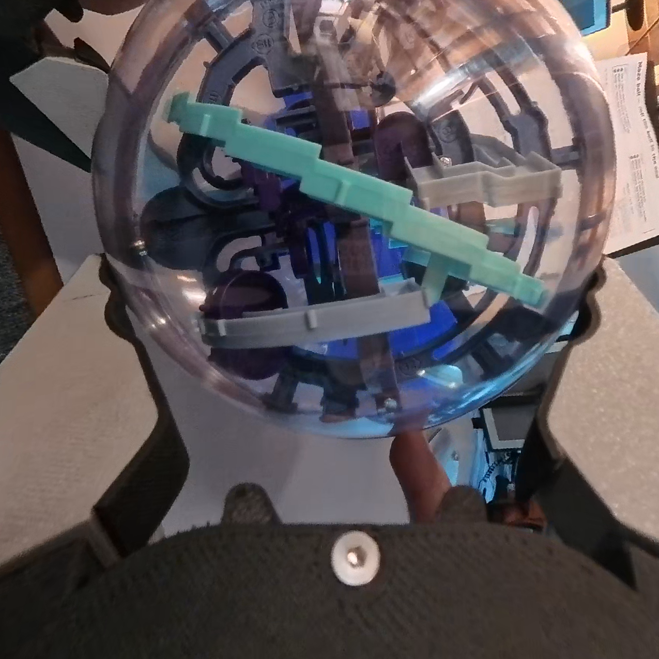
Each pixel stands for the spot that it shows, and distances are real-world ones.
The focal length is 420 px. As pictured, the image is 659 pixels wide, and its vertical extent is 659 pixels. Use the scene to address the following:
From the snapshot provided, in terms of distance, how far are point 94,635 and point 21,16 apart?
0.150 metres

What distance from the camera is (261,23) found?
0.288ft

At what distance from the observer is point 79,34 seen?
0.710 ft

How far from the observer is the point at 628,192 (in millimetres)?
588

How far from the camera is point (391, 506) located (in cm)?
52.3

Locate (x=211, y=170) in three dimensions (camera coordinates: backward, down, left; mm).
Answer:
(-99, -40, 28)

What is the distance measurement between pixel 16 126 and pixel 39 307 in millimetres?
105

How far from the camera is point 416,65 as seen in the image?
3.44 inches

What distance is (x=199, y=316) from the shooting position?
0.108 metres

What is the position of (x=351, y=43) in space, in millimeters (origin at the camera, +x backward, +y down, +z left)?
(-87, -67, -5)

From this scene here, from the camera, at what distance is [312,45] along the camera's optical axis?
0.088m

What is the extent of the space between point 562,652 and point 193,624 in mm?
39

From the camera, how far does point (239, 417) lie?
0.309m

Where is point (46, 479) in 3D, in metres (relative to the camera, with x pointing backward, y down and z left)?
(-0.068, 0.021, 0.042)

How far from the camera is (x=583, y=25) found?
2.422 ft
